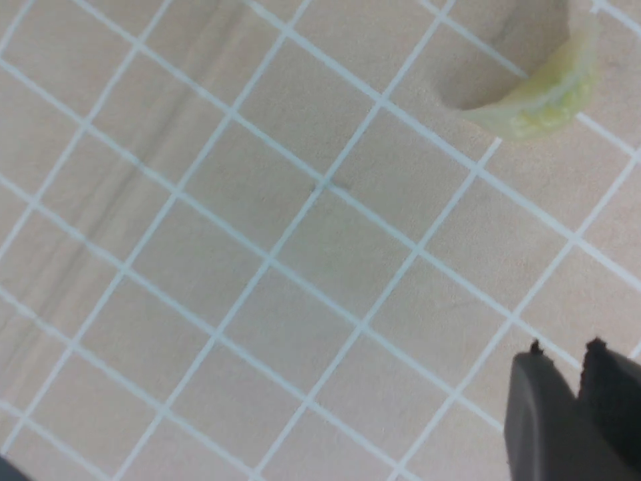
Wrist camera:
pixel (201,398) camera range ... 26.5 centimetres.
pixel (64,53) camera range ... 26.1 centimetres.
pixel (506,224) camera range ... 24.9 centimetres.
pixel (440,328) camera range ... 25.4 centimetres.
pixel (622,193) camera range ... 24.5 centimetres.
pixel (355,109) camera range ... 25.2 centimetres.
